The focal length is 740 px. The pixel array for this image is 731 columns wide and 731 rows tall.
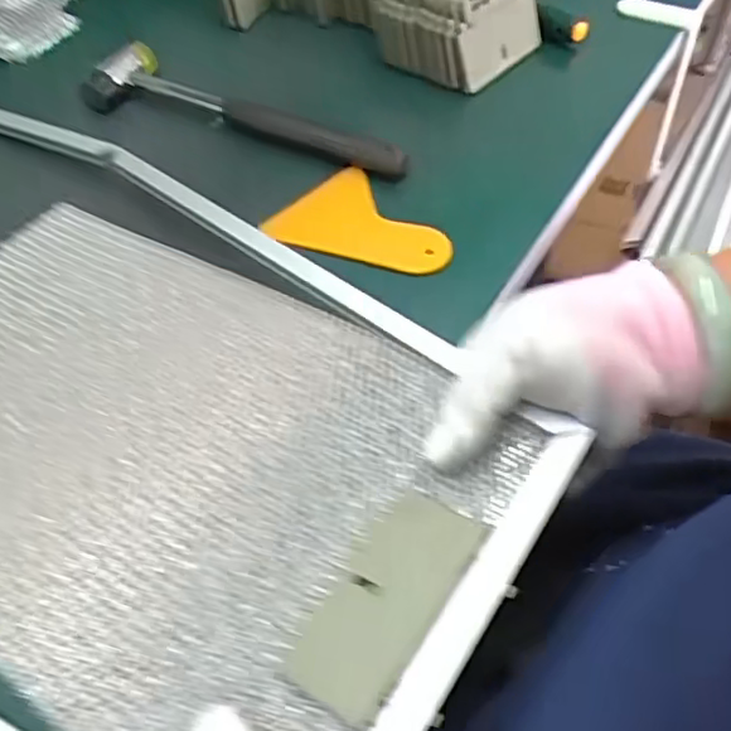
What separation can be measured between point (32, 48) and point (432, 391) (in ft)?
1.505

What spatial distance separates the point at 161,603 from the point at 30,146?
0.340m

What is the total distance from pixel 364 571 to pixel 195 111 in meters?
0.359

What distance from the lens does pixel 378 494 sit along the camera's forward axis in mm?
306

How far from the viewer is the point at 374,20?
1.758ft

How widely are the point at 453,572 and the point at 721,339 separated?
0.470ft

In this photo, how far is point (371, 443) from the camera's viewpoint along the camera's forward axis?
323mm

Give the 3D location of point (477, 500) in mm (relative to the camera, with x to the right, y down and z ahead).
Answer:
(45, 54, 297)

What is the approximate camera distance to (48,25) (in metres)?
0.588

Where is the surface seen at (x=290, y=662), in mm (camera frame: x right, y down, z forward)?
(-27, 108, 270)

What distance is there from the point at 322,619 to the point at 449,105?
15.10 inches

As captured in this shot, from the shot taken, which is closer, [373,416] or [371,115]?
[373,416]

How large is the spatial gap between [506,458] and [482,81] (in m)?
0.325

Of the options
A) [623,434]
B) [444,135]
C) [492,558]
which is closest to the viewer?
[492,558]

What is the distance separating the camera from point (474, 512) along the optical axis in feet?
0.960

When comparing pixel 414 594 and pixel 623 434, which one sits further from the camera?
pixel 623 434

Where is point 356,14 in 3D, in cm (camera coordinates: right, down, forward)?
(-0.7, -26.3, 55.3)

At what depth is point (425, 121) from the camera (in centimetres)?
54.1

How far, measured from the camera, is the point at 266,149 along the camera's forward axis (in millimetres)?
495

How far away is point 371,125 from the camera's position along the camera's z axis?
0.565 meters

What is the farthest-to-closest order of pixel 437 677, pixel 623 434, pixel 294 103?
pixel 294 103 → pixel 623 434 → pixel 437 677

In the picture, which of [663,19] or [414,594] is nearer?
[414,594]

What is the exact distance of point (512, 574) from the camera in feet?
0.891
